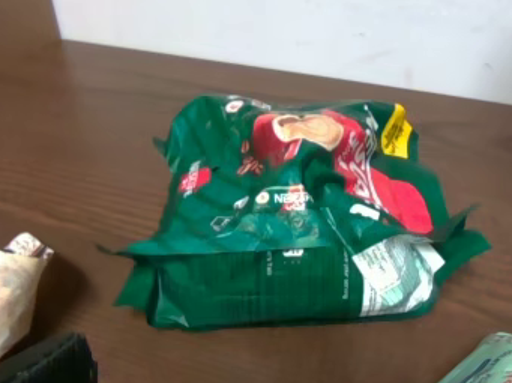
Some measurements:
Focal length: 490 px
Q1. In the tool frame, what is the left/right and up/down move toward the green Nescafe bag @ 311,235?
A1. Left 0.010 metres, down 0.072 metres

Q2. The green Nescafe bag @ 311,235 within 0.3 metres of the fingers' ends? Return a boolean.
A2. True

